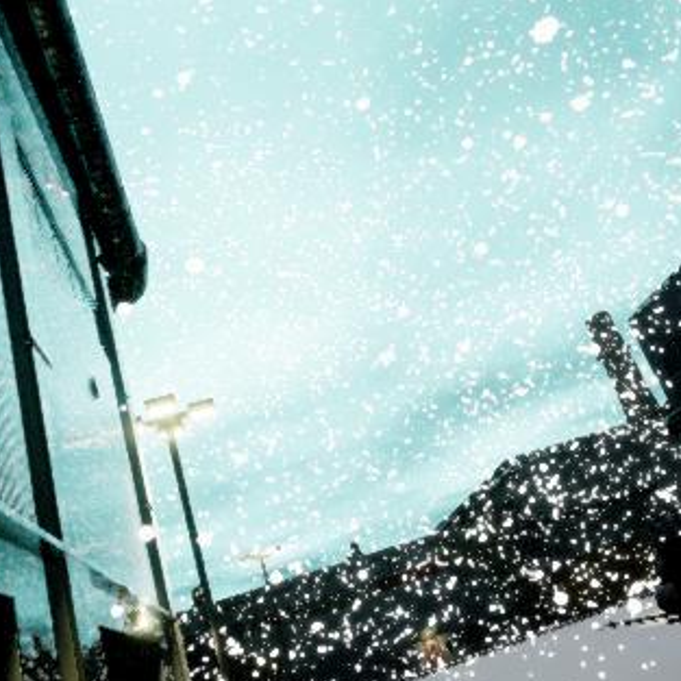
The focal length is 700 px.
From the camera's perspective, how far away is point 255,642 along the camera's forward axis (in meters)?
58.7

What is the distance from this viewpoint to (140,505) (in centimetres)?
1507

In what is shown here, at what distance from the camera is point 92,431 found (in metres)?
11.7

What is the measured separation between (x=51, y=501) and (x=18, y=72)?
9.91m

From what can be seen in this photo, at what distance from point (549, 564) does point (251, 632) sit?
29.1m

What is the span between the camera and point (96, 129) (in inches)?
537

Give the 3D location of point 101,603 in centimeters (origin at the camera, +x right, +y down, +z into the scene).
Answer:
(-312, 346, 897)

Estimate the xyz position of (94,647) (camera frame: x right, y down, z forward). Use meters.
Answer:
(-2.56, 3.22, 7.15)

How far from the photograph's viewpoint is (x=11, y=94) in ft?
41.4

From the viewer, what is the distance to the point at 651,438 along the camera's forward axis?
7077cm

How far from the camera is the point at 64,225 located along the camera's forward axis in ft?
49.0

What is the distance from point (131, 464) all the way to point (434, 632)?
5210 cm

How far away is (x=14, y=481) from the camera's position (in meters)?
6.67

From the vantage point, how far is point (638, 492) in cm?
6642

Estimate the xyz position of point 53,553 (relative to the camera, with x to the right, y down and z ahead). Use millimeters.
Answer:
(-2810, 2110, 6765)
